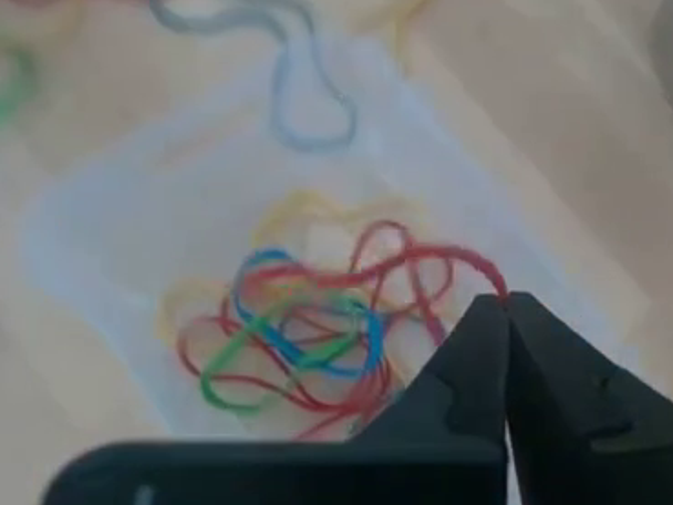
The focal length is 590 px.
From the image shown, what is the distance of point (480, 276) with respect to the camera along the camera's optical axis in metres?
0.280

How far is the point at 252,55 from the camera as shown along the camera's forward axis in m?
0.316

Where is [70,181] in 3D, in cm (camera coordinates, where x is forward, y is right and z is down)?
(30.3, -12.4, -3.4)

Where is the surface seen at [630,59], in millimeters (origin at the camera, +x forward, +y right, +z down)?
(305, 162, -108)

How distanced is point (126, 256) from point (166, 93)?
8.5 centimetres

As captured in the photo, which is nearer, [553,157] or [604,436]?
[604,436]

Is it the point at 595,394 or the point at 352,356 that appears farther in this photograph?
the point at 352,356

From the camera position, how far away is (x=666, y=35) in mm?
281

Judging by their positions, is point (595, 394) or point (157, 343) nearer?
point (595, 394)

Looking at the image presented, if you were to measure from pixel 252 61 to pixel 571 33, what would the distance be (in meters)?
0.174

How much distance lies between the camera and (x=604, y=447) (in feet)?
0.183

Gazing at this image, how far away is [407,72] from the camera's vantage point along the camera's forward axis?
0.309 metres

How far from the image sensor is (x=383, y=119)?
303 millimetres

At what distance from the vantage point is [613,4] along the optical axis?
314 mm

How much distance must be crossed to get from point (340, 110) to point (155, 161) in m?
0.093

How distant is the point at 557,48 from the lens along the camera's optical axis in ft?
1.013

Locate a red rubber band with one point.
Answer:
(434, 274)

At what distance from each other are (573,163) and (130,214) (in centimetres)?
22.0
